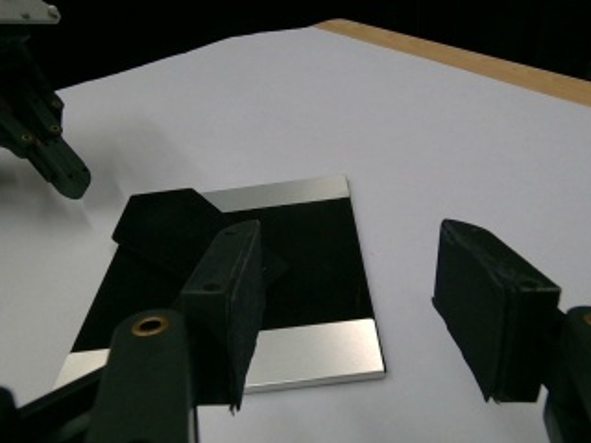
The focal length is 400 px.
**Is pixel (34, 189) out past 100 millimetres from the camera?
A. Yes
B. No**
A

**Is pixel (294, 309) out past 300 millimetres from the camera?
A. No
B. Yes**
A

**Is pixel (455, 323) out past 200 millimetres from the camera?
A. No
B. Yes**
A

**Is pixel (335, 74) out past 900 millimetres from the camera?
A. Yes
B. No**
B

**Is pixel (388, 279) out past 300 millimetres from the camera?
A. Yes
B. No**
B

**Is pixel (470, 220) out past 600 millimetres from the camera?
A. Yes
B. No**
B

